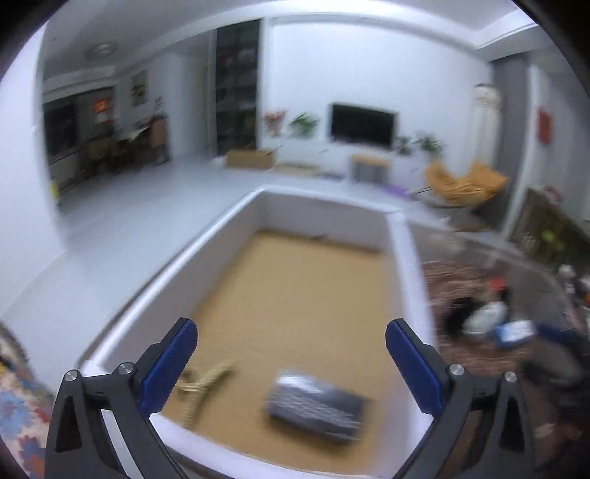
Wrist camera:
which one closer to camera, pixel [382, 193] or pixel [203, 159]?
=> Pixel [382, 193]
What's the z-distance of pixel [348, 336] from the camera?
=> 32 cm
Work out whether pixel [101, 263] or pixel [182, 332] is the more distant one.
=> Pixel [101, 263]
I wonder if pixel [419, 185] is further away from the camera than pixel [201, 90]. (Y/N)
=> N
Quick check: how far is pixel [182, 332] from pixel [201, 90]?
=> 454 cm
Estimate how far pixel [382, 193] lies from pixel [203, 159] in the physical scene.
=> 292 cm
